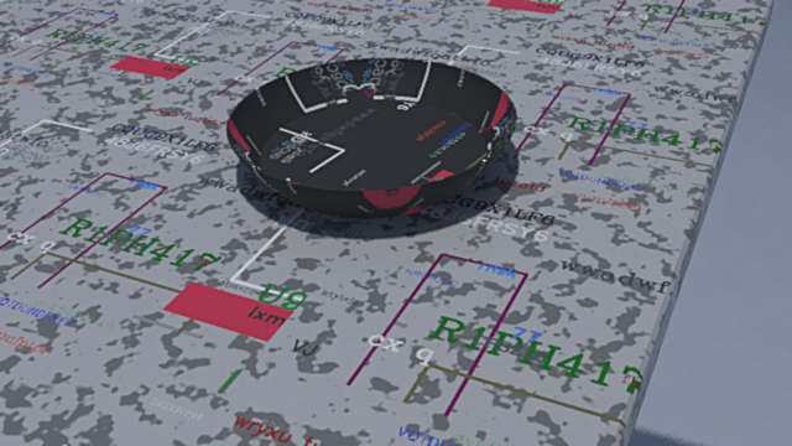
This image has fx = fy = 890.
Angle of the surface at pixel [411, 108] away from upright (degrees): 88
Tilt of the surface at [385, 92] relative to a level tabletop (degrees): 51
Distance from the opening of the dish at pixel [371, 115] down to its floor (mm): 21
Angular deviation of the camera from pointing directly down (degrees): 57
